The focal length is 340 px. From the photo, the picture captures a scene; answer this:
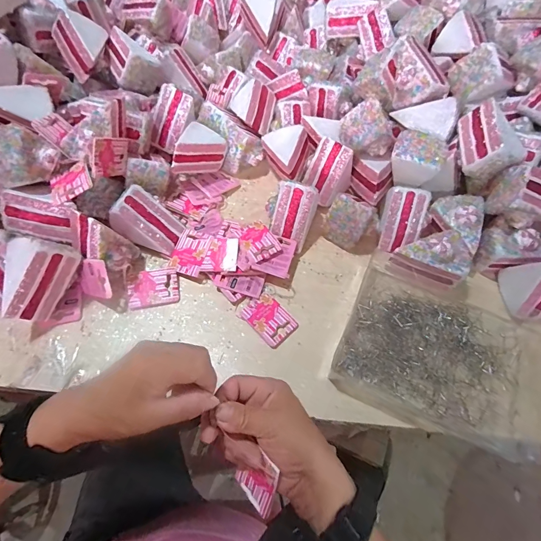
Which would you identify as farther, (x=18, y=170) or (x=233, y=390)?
(x=18, y=170)

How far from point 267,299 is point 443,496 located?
1188 millimetres

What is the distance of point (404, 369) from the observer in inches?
15.70

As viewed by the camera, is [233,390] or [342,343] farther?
[342,343]

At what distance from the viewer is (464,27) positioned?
535 millimetres

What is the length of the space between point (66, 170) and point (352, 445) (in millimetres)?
635

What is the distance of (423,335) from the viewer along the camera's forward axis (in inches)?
16.50

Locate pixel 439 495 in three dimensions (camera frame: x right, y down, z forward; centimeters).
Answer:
(57.3, 76.1, 114.7)

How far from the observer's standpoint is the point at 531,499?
1159 mm

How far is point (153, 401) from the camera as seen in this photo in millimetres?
257

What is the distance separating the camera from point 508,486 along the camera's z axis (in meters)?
1.180

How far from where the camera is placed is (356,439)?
24.31 inches

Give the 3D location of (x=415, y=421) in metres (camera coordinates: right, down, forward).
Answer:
(0.161, 0.168, 0.378)

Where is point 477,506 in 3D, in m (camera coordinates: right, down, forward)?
(0.744, 0.846, 1.215)

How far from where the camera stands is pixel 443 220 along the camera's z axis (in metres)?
0.461

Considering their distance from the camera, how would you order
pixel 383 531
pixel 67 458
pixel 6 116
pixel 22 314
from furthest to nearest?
1. pixel 383 531
2. pixel 6 116
3. pixel 22 314
4. pixel 67 458

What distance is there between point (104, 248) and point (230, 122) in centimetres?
26.5

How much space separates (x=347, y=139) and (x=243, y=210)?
18.2cm

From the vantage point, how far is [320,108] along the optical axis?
1.800 feet

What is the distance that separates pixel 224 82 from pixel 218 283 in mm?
381

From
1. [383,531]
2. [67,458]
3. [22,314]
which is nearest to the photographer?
[67,458]

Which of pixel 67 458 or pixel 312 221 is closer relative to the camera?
pixel 67 458

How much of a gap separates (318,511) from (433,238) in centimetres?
33.0
